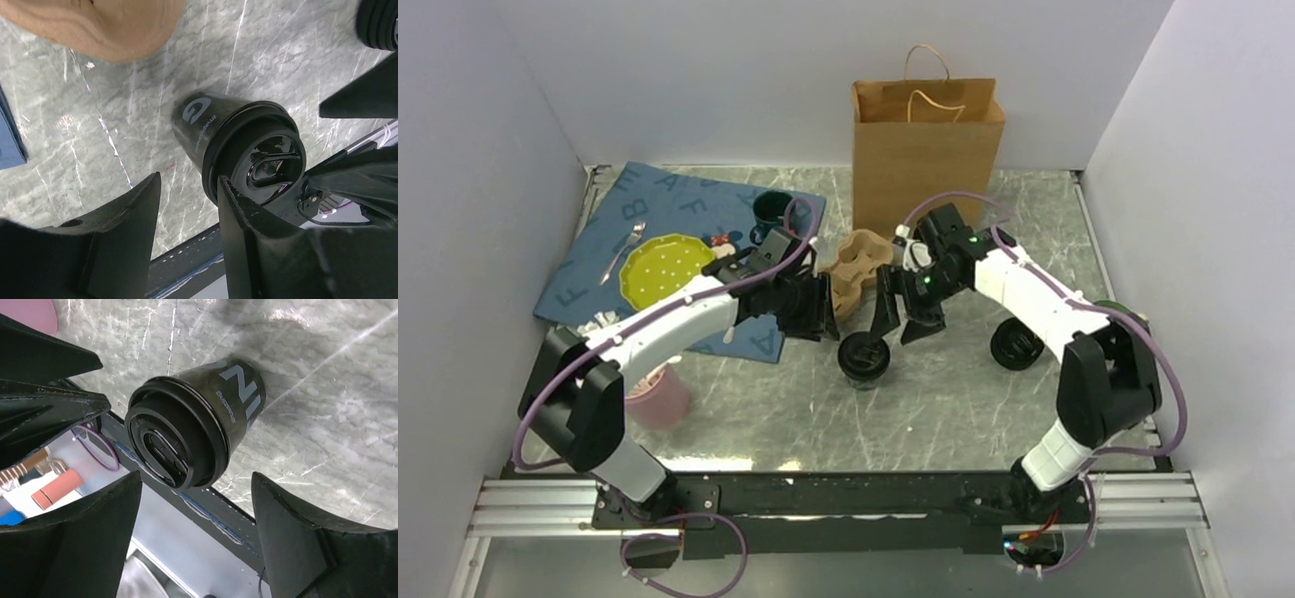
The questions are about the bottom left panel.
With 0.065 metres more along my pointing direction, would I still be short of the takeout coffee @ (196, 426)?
no
